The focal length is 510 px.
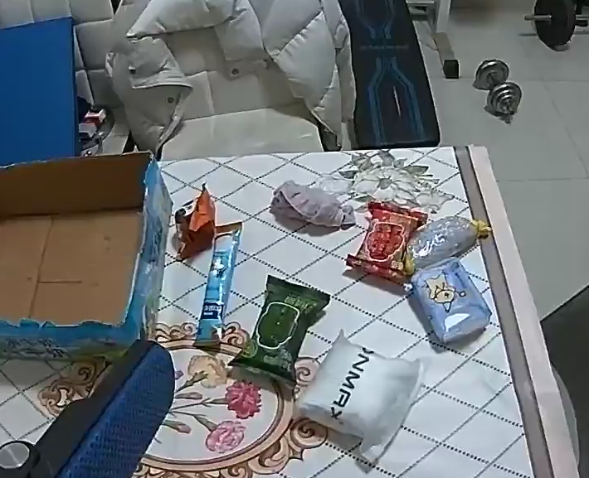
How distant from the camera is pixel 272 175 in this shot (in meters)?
0.733

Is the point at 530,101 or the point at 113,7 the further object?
the point at 530,101

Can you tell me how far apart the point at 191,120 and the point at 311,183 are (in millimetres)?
616

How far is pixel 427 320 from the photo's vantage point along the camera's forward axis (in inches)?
22.98

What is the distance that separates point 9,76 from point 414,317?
109.5cm

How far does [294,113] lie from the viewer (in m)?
1.215

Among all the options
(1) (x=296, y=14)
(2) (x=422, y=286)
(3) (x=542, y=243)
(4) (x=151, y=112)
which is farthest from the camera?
(3) (x=542, y=243)

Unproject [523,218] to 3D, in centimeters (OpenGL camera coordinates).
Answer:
(70.2, 5.8, -146.3)

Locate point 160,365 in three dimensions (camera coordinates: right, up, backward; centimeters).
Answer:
(-3.3, -3.0, -11.8)

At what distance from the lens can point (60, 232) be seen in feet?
2.284

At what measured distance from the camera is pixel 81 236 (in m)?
0.688

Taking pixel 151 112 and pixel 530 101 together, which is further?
pixel 530 101

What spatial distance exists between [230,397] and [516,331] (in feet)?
1.118

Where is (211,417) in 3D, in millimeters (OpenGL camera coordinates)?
(-97, -197, -541)

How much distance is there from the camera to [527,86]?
1836 millimetres

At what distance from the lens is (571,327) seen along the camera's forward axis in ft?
2.369

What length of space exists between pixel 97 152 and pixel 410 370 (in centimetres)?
98.5

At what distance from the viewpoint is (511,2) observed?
213.0 cm

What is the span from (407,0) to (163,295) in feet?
6.237

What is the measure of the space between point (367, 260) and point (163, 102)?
75.0 cm

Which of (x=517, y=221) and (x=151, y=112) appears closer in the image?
(x=151, y=112)

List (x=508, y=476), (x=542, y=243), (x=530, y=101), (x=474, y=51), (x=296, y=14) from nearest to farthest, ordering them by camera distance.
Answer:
(x=508, y=476) < (x=296, y=14) < (x=542, y=243) < (x=530, y=101) < (x=474, y=51)

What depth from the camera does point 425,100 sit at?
1630 millimetres
